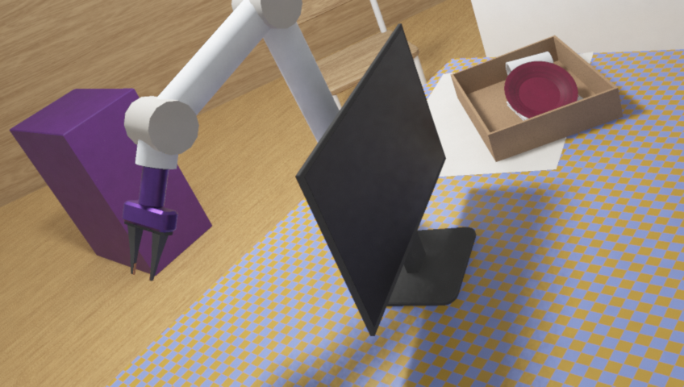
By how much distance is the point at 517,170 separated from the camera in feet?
4.91

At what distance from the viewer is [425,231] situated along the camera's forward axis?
1414mm

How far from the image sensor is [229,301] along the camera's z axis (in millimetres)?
1479

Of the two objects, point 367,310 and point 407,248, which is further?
point 407,248

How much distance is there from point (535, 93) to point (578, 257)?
1.872 ft

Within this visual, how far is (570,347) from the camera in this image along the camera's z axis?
3.427 ft

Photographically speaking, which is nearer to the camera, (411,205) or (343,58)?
(411,205)

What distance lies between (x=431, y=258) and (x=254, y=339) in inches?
15.32

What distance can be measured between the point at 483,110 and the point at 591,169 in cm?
43.9

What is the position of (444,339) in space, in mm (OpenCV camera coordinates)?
(177, 251, 1156)

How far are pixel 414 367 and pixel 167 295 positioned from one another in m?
1.88

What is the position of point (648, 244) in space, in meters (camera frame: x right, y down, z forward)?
(0.532, 0.089, 1.166)

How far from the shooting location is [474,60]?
6.808 ft

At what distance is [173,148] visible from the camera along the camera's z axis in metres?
1.11

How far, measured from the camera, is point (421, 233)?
4.642ft

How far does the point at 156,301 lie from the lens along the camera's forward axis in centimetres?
279.5

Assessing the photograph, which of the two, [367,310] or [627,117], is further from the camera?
[627,117]
